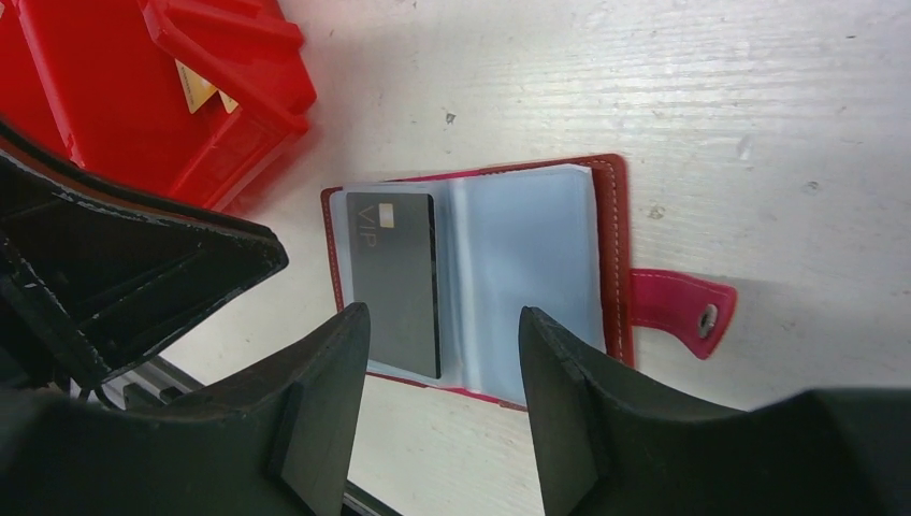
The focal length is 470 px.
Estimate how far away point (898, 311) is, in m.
0.129
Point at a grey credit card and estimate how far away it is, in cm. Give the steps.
Position in the image: (390, 217)
Opposite edges: (389, 193), (397, 367)
Size in the image = sqrt((397 - 389)**2 + (367 - 193)**2) = 174 px
Actual size ~ 8.4 cm
Distance = focal length * actual size / size in the image = 470 * 8.4 / 174 = 22.7 cm
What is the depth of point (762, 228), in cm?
14.4
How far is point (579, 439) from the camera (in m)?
0.080
